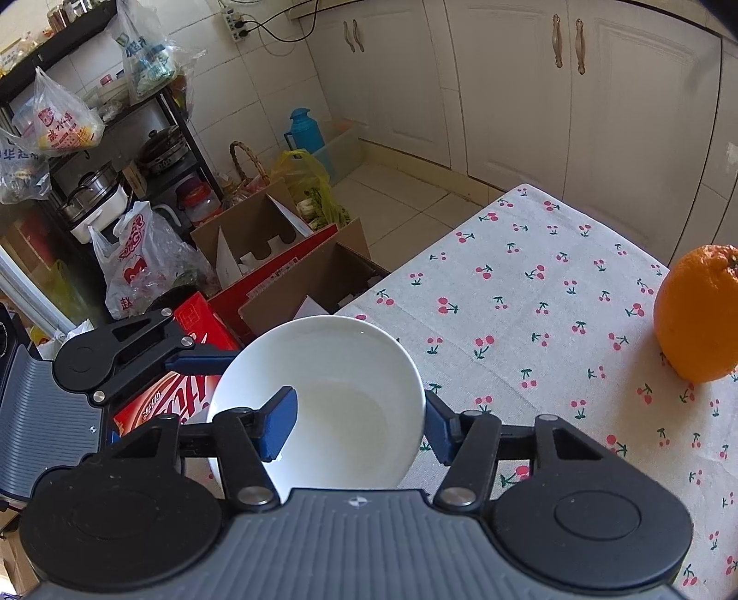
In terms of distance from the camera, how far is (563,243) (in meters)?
0.250

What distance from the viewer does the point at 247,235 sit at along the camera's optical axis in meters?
0.930

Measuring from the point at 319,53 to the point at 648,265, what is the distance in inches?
62.79

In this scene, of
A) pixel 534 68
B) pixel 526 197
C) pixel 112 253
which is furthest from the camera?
pixel 112 253

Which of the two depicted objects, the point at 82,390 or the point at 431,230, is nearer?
the point at 82,390

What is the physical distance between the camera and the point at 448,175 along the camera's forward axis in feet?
3.955

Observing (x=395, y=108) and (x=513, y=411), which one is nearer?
(x=513, y=411)

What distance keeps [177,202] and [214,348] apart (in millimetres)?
1352

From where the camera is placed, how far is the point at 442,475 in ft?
0.572

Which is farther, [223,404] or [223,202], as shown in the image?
[223,202]

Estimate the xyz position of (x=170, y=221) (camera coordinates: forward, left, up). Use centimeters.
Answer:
(109.5, 68.3, 34.9)

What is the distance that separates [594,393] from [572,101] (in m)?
0.810

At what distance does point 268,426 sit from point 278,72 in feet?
5.513

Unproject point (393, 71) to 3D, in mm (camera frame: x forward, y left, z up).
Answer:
(1018, -132, 896)

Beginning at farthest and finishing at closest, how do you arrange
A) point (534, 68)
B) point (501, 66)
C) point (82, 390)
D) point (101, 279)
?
point (101, 279), point (501, 66), point (534, 68), point (82, 390)

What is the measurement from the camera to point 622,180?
619 mm

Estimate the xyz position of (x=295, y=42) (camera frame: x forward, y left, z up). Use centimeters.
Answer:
(118.9, 28.3, 126.1)

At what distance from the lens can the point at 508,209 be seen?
28.9 centimetres

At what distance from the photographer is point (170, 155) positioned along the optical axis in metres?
1.072

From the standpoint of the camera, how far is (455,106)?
3.065 feet

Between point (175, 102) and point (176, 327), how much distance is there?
110.7 cm

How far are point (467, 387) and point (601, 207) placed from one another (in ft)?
2.863

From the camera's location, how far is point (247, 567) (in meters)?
0.039
